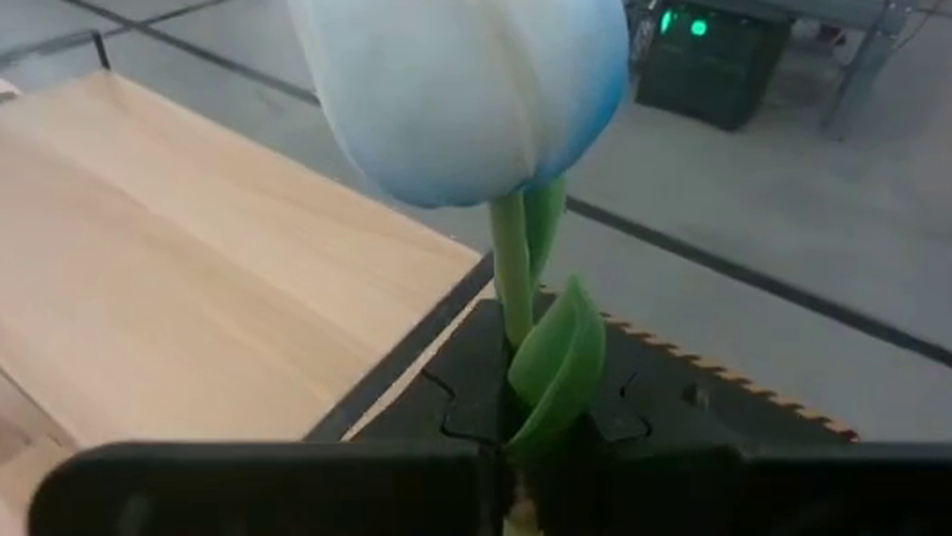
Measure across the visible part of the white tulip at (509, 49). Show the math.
Actual size ≈ 4.4 cm
Edge pixels: (302, 49), (627, 49)
Size in the image = 627 − 302 = 325 px
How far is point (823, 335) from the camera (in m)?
1.66
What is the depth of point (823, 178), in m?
2.29
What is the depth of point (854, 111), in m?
2.61
